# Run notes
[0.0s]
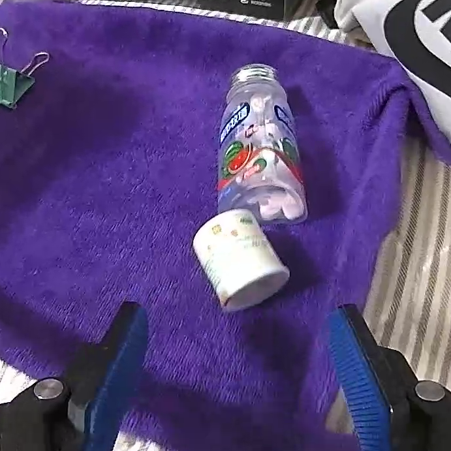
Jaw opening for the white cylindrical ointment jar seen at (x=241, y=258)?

1.1 in

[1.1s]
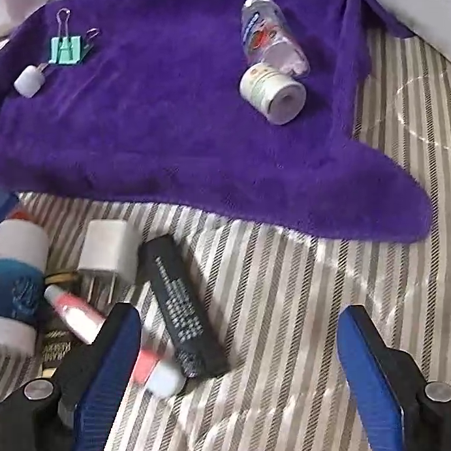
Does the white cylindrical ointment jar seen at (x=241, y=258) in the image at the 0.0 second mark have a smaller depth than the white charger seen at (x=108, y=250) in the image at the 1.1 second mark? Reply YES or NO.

YES

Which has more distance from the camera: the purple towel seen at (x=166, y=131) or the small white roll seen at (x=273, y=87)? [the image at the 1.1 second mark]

the purple towel

